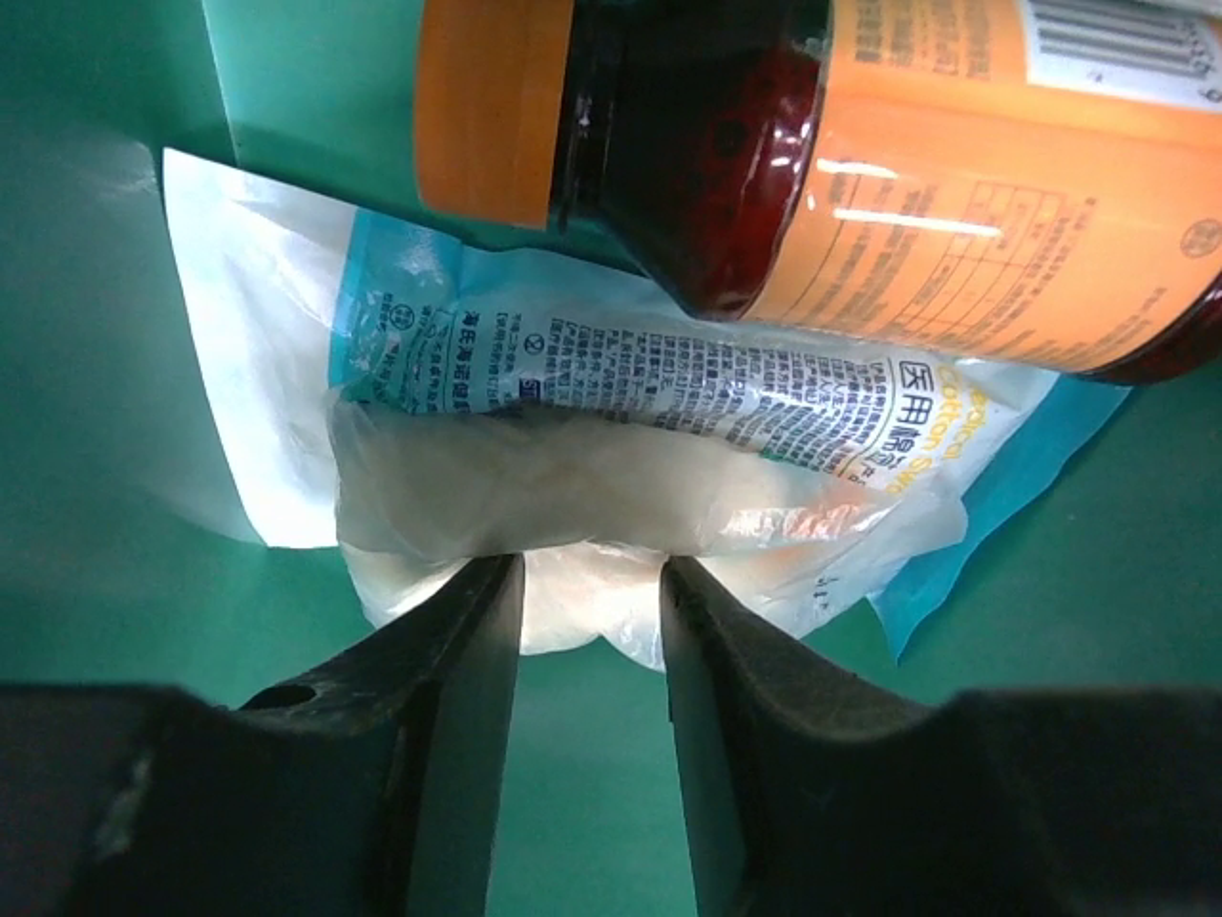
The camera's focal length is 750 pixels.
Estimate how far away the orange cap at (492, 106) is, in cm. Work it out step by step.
True size: about 1.6 cm
Endpoints: (416, 97), (559, 114)
Size in pixels = sqrt((559 - 416)^2 + (114 - 97)^2) = 144 px
Depth = focal length * true size / size in pixels = 750 * 1.6 / 144 = 8.3 cm
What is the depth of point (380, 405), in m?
0.12
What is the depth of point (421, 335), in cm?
11.7
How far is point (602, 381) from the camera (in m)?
0.12
